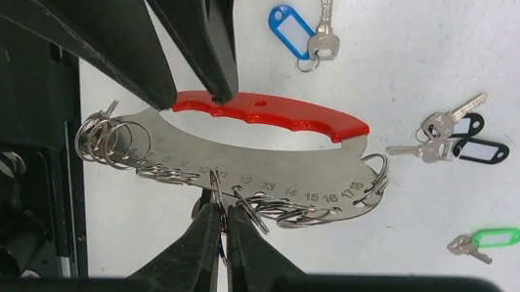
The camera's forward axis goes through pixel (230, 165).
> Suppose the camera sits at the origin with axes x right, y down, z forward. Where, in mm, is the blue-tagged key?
(46, -106, 296)
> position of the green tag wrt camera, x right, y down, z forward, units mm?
(258, 72, 378)
